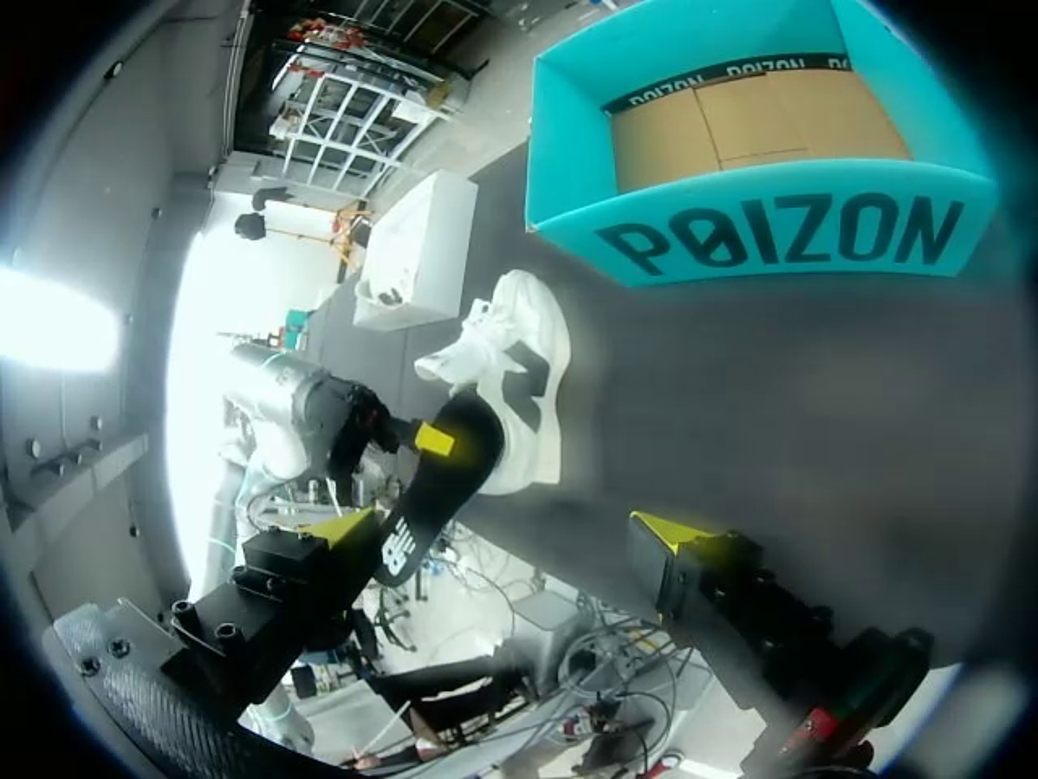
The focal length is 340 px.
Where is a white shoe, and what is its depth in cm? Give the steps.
Position in the image: (510, 352)
Edges: (471, 309), (560, 477)
Span in pixels = √((560 - 471)² + (477 - 309)²) = 190 px
Physical span ≈ 23.7 cm
Distance = focal length × physical span / span in pixels = 340 × 23.7 / 190 = 42.4 cm
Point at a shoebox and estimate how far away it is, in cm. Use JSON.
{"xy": [716, 138], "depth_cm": 25.1}
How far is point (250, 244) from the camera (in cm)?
338.5
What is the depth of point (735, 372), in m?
0.266
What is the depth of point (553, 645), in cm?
94.4
